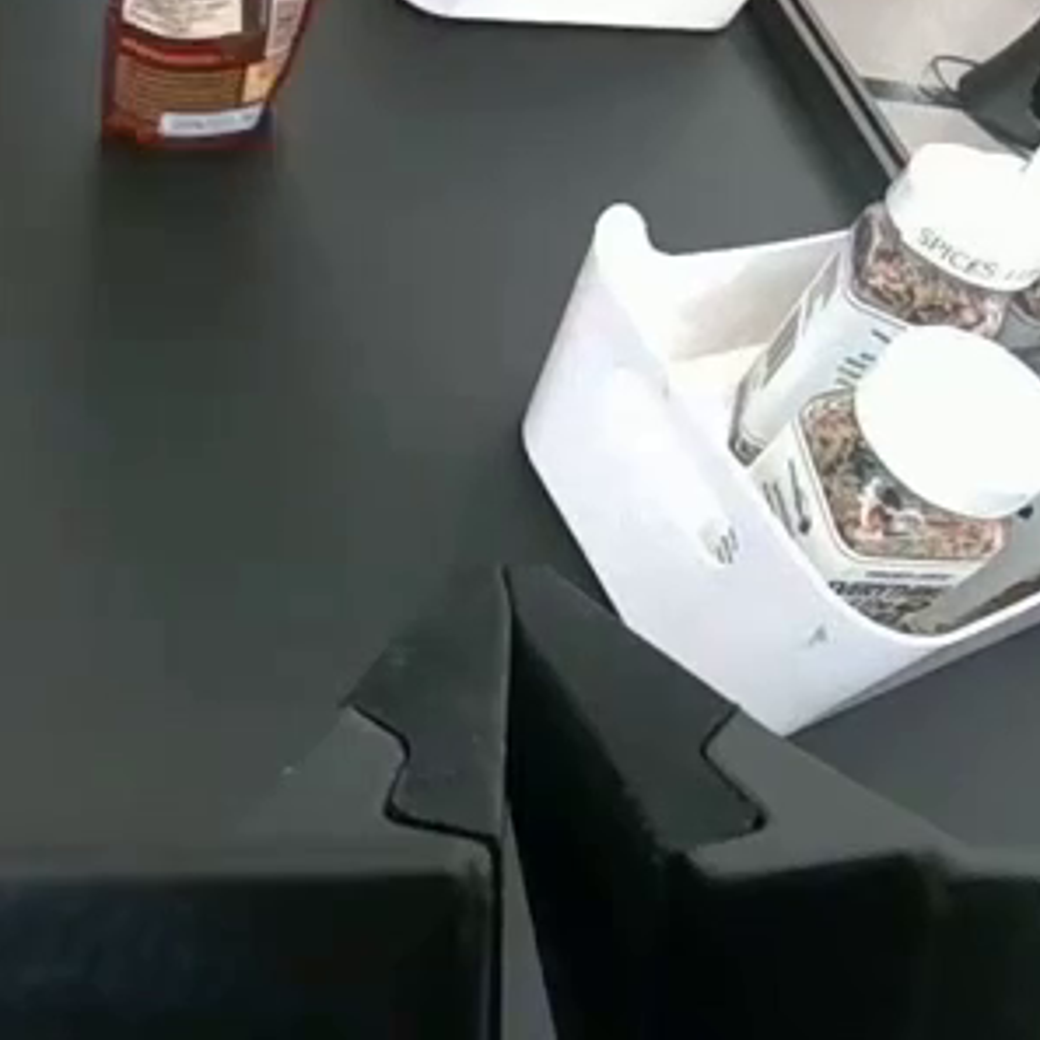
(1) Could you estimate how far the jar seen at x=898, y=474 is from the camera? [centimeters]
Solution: Depth: 25 cm.
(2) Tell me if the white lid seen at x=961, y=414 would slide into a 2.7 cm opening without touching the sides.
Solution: no
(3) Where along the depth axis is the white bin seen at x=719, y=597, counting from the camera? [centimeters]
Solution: That's 28 cm.
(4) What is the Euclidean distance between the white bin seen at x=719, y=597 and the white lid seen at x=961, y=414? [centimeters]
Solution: Approximately 7 cm.
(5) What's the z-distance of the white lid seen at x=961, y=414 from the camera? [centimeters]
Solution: 25 cm or so.
